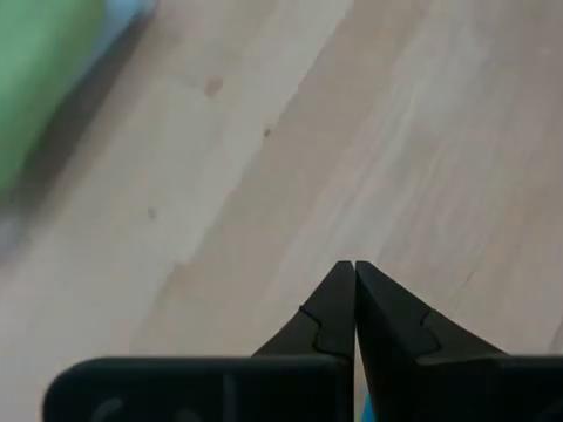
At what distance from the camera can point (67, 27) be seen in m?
0.232

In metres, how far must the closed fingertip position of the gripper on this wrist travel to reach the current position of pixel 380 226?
0.104

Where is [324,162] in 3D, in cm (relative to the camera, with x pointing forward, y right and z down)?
(22.3, 2.6, -2.9)

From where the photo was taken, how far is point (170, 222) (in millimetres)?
234

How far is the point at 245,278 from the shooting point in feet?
0.705

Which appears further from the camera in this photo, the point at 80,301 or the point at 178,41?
the point at 178,41

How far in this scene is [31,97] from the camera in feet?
0.754

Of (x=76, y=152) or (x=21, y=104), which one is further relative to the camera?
(x=76, y=152)

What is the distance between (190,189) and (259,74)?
8.6 cm

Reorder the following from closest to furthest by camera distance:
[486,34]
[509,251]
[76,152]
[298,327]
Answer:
[298,327] → [509,251] → [486,34] → [76,152]

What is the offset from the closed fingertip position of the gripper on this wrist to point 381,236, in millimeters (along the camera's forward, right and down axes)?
(97, 34, -6)

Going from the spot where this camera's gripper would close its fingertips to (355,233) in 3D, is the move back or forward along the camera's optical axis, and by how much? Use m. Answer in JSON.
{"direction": "forward", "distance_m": 0.100}

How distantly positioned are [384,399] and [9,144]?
246 mm

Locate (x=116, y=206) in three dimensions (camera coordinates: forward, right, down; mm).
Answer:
(244, -100, -2)

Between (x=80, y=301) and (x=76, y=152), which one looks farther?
(x=76, y=152)

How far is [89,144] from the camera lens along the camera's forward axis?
260 mm

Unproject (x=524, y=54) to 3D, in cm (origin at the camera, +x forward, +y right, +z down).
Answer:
(21.2, 14.5, -9.4)

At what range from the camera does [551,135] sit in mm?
197

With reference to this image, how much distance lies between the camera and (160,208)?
0.779 feet

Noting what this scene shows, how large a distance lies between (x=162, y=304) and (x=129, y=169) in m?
0.088

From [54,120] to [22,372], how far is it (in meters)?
0.157

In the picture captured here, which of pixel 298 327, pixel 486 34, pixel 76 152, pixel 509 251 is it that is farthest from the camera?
pixel 76 152

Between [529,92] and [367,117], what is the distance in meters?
0.095

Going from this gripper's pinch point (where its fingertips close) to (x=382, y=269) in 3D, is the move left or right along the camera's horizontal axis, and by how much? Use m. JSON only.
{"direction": "right", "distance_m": 0.034}

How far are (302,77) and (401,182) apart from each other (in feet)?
0.304

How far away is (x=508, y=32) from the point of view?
21.8cm

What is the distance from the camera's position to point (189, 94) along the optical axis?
0.836 ft
